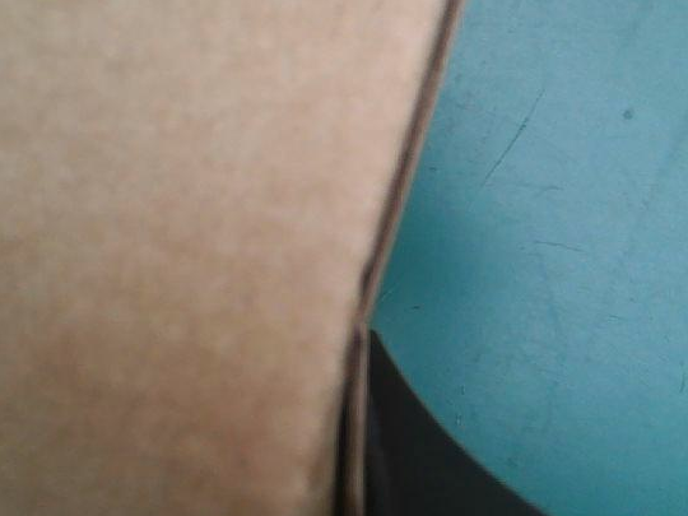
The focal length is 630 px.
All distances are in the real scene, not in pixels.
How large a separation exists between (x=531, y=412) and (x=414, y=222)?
84mm

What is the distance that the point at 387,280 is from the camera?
0.244 meters

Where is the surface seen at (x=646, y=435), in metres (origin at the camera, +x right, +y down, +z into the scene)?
(0.111, 0.065, 0.243)

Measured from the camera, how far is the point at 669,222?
0.754ft

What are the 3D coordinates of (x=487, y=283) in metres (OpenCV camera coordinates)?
(0.054, 0.009, 0.240)

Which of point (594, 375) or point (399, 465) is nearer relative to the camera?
point (399, 465)

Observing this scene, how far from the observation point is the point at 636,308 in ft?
0.774

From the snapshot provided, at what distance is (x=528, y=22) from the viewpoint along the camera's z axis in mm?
223

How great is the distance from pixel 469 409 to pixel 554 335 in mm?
43

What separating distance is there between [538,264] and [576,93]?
63mm

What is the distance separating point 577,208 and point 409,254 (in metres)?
0.063

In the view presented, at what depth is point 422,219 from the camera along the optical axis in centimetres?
23.9

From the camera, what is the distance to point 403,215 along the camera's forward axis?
239 millimetres

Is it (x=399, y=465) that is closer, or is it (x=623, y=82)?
(x=399, y=465)

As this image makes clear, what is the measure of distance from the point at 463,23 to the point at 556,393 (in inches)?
5.55

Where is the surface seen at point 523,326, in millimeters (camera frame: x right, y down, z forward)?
(67, 25, 241)

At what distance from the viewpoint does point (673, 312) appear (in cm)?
23.5

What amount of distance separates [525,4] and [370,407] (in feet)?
0.596

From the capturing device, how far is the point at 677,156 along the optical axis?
22.6 cm

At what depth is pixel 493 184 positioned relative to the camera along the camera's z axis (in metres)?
0.234

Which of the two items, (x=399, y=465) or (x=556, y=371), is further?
(x=556, y=371)
